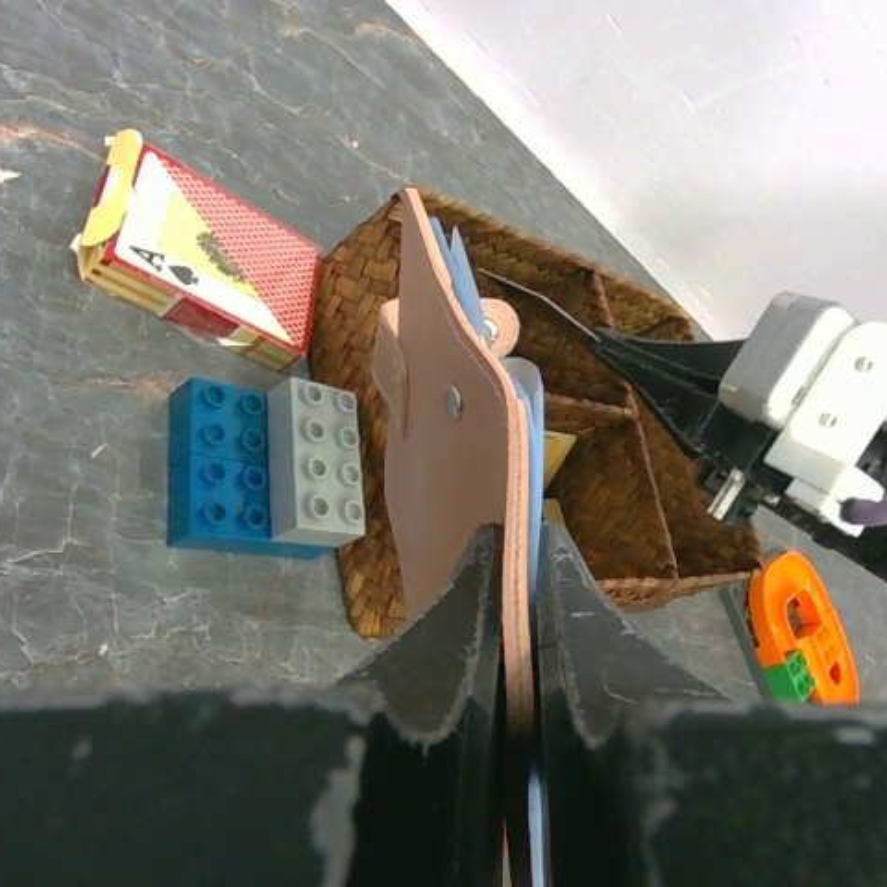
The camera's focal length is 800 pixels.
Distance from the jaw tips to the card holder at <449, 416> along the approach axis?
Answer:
It's 2.6 centimeters.
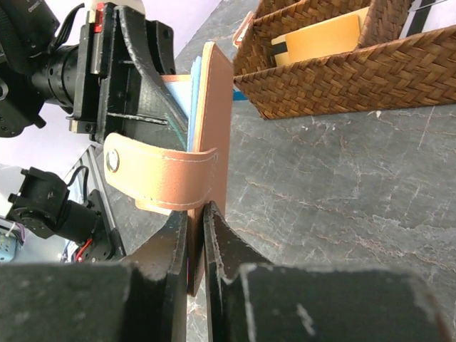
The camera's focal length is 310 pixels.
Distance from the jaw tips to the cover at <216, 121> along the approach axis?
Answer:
It's 1.4 centimeters.
